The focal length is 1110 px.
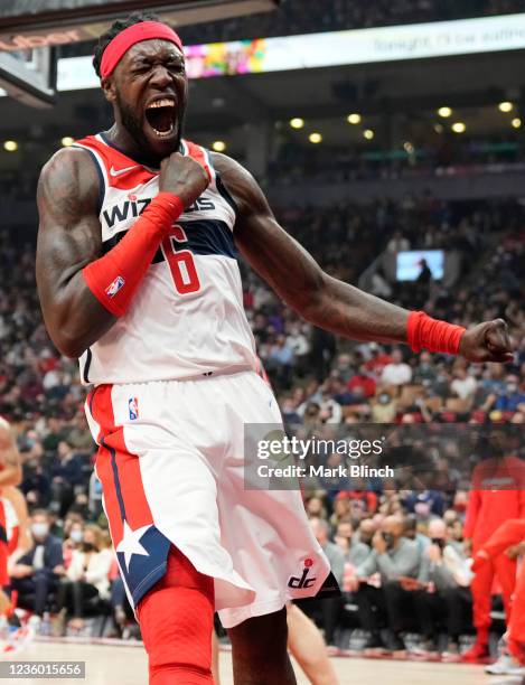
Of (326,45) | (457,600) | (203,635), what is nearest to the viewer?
(203,635)

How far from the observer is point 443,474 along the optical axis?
376 cm

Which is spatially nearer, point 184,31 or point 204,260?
point 204,260

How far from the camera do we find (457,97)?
24203mm

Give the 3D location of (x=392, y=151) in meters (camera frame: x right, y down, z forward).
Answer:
(2.85, -4.19, 24.38)

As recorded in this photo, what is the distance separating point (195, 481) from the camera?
2.58 m

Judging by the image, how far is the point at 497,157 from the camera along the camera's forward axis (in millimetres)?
23078

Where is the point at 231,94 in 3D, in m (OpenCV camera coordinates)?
(-0.70, -5.57, 24.97)

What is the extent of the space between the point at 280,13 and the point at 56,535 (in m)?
14.5

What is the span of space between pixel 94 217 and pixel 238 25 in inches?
816

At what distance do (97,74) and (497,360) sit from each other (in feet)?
4.35

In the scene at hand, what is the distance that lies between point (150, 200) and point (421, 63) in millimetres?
21248

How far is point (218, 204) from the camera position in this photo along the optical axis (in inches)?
117

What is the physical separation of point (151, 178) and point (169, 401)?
59 cm

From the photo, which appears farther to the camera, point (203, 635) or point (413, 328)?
point (413, 328)

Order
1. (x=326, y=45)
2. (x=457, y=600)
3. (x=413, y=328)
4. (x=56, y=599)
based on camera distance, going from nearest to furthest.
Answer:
(x=413, y=328)
(x=457, y=600)
(x=56, y=599)
(x=326, y=45)

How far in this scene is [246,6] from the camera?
190 inches

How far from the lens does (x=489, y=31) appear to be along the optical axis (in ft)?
68.3

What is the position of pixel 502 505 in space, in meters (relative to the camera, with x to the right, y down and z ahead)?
(1.66, 1.13, 7.71)

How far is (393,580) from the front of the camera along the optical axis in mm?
9016

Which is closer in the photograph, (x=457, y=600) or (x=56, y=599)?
(x=457, y=600)

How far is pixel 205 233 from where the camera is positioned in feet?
9.42

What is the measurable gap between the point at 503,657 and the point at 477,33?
16.0 m
